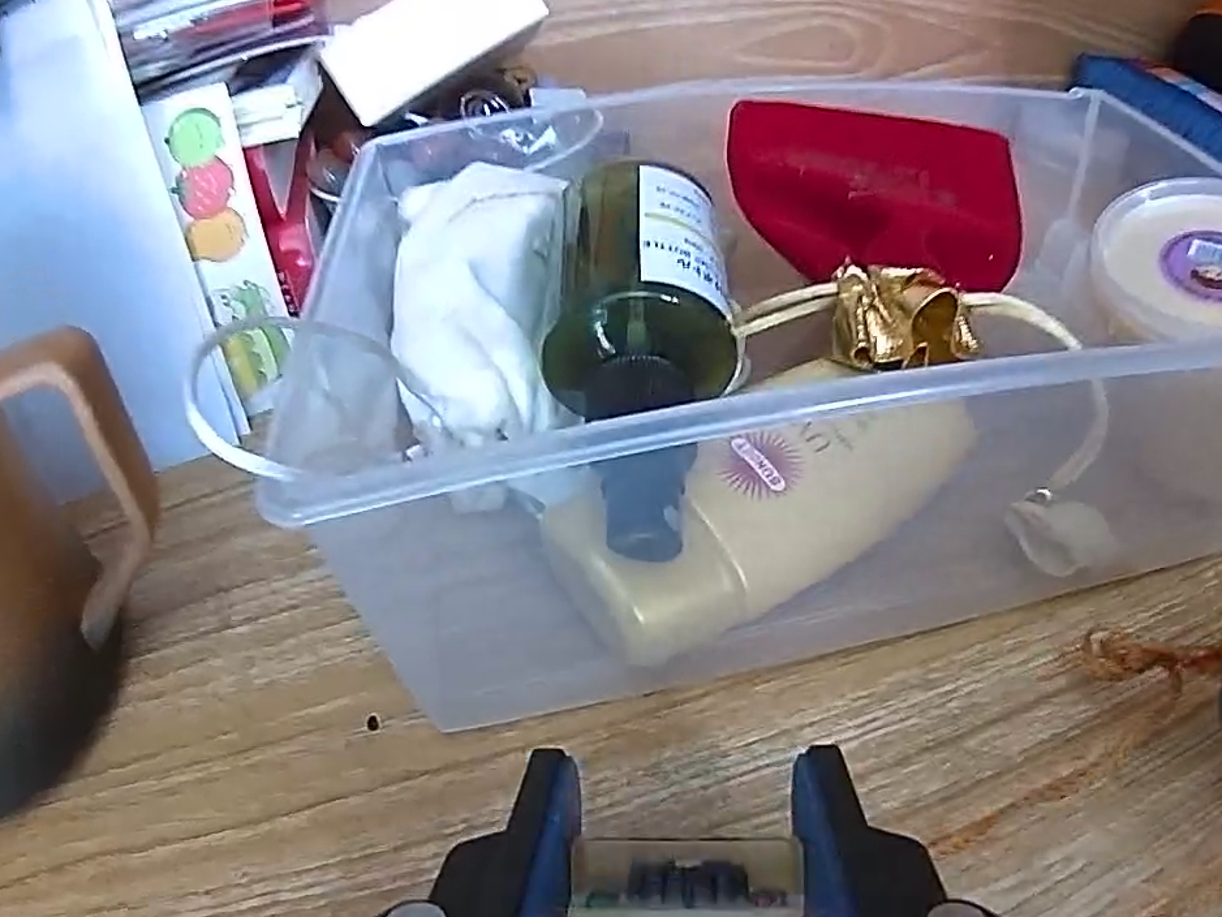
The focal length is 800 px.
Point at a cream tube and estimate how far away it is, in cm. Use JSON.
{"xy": [783, 524], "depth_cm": 13.1}
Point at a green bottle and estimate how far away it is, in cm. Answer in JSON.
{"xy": [646, 276], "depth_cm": 14.8}
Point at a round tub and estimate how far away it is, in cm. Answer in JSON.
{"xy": [1216, 257], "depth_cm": 15.3}
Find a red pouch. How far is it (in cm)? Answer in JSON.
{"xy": [874, 185], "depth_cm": 17.4}
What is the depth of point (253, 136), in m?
0.18
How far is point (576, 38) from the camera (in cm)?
28.2
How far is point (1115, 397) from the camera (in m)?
0.12
